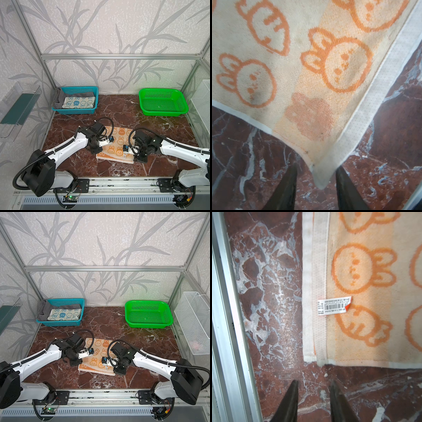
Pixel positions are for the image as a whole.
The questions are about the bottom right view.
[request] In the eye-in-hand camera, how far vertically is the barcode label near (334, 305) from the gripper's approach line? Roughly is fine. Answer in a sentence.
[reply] That's 4 centimetres up, gripper frame.
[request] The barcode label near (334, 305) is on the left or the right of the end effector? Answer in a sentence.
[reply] I'd say right.
